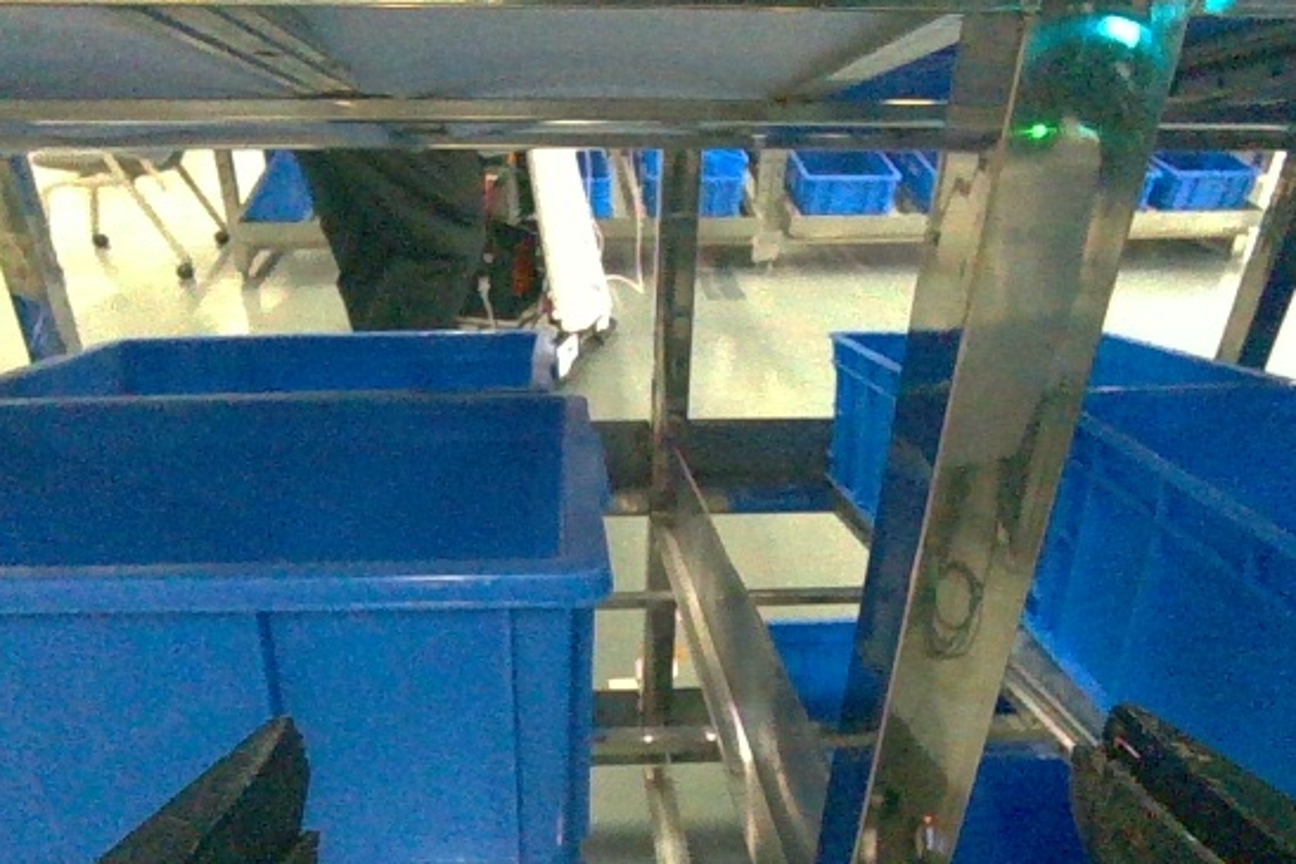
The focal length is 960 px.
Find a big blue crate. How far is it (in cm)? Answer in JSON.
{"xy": [152, 377], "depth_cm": 101.6}
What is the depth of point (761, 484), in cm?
111.9
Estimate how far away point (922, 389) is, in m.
0.27
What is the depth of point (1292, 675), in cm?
42.7
